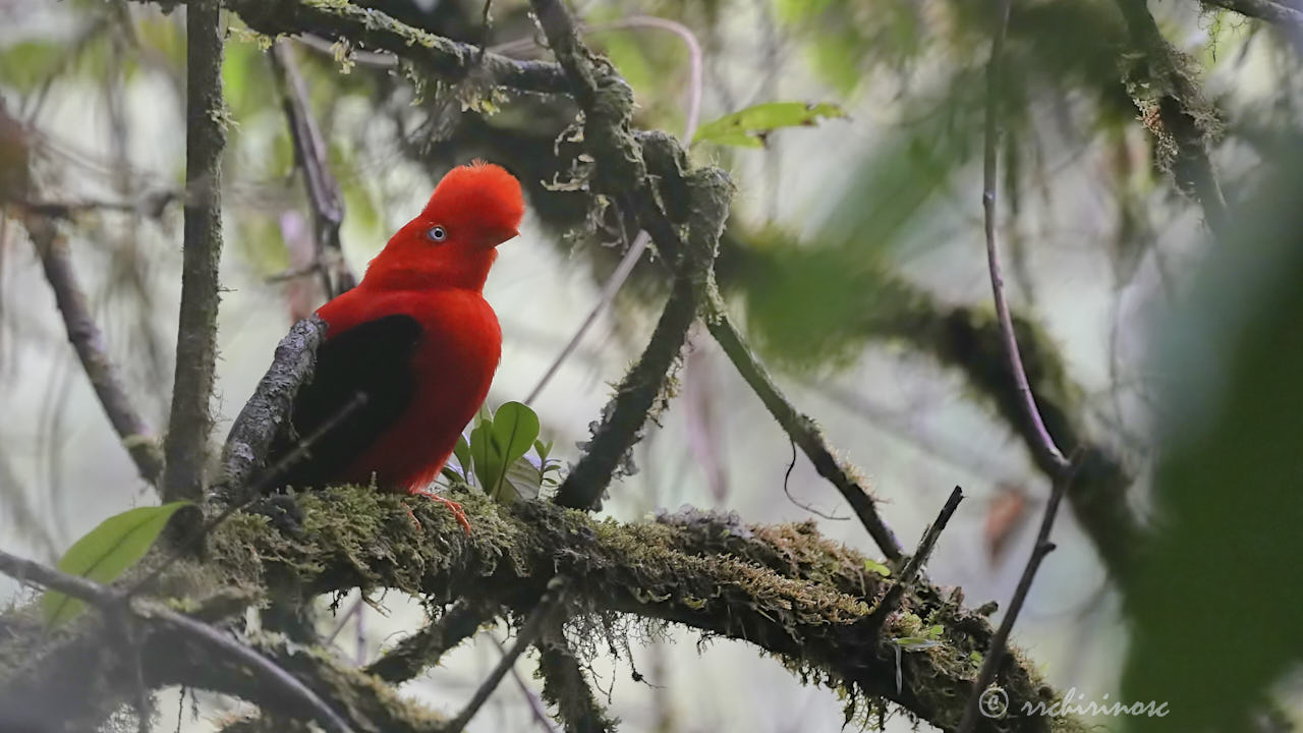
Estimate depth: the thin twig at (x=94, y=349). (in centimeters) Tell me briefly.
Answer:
The camera sees the thin twig at (x=94, y=349) at a depth of 114.4 centimeters.
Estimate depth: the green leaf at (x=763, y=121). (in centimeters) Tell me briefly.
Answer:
The camera sees the green leaf at (x=763, y=121) at a depth of 101.5 centimeters.
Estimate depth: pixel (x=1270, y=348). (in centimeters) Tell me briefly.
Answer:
The camera sees pixel (x=1270, y=348) at a depth of 42.5 centimeters.
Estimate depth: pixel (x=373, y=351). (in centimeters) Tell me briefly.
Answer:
The camera sees pixel (x=373, y=351) at a depth of 93.2 centimeters.
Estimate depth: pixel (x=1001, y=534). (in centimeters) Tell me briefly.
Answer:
The camera sees pixel (x=1001, y=534) at a depth of 126.3 centimeters.
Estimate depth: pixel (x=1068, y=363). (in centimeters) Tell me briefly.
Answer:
The camera sees pixel (x=1068, y=363) at a depth of 119.7 centimeters.
